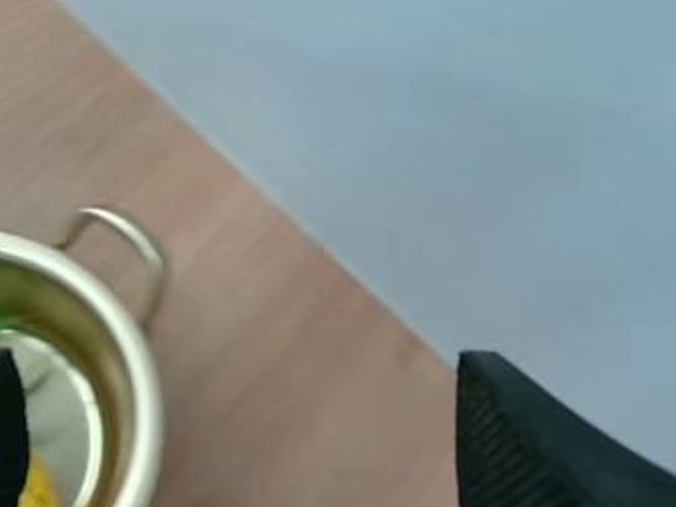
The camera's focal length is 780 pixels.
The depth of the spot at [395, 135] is 13 inches.
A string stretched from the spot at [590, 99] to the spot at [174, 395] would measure 10 inches.
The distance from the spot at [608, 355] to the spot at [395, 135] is 5 inches.
